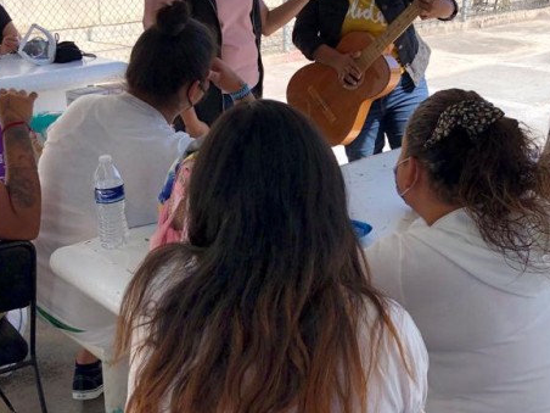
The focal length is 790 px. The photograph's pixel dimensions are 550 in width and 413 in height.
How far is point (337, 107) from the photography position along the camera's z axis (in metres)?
3.49

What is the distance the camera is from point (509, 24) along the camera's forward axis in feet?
38.1

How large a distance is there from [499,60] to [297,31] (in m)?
5.88

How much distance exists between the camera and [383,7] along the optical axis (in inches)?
131

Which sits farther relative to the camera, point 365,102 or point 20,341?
point 365,102

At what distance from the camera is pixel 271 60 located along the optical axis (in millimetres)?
8695

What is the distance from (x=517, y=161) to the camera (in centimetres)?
135

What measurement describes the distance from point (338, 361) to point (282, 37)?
8363 millimetres

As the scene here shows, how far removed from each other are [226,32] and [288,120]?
2277mm

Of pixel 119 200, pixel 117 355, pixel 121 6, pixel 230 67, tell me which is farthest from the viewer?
pixel 121 6

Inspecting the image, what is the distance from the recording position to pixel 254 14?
339 centimetres

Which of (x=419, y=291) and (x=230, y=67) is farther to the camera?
(x=230, y=67)

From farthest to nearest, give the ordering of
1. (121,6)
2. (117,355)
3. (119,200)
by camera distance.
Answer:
(121,6) > (119,200) > (117,355)

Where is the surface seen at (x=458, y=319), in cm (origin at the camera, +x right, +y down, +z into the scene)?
(30, 18, 128)

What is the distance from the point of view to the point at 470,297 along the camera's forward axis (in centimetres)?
127

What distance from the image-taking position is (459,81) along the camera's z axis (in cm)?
779

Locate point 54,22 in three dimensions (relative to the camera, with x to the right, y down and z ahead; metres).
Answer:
(-2.45, -2.04, 8.82)

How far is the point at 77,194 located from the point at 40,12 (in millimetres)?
7124

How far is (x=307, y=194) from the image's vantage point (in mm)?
1041

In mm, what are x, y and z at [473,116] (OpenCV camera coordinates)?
(341, -154, 1355)

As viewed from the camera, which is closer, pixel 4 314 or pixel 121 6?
pixel 4 314

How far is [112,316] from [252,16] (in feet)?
5.54

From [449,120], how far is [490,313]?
13.3 inches
